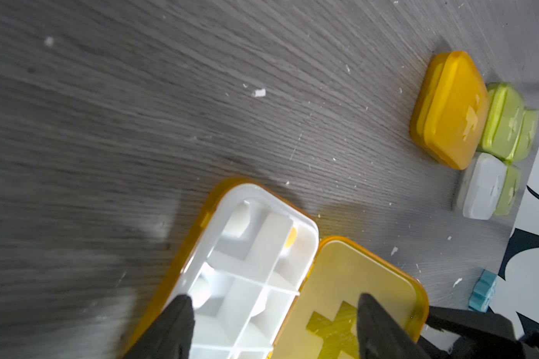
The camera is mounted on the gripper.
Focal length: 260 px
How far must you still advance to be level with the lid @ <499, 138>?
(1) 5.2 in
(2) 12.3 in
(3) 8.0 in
(3)
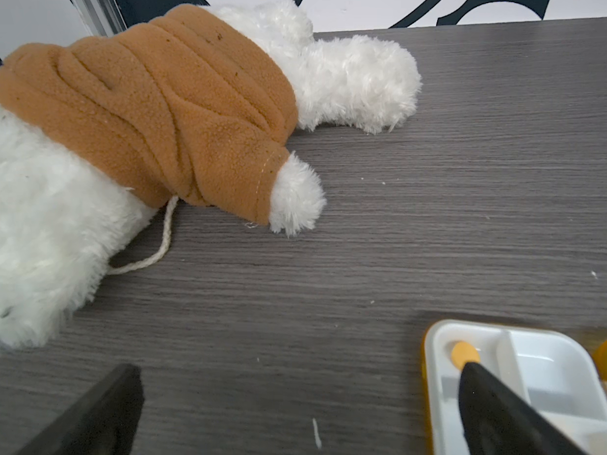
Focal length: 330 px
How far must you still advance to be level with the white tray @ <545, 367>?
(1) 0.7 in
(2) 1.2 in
(2)
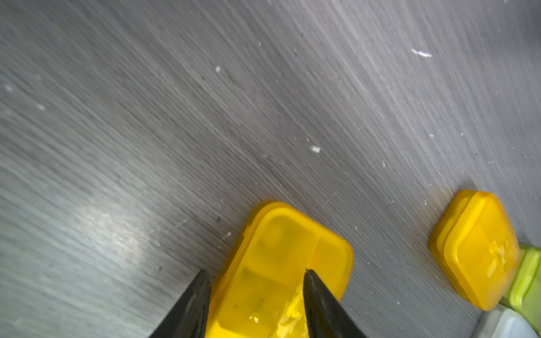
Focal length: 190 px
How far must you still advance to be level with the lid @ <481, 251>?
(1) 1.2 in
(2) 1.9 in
(2)
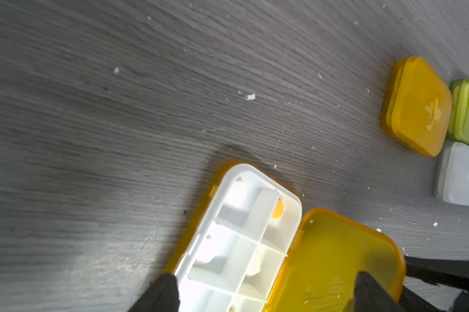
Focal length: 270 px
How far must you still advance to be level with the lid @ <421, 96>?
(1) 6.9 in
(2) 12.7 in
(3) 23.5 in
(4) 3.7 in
(1)
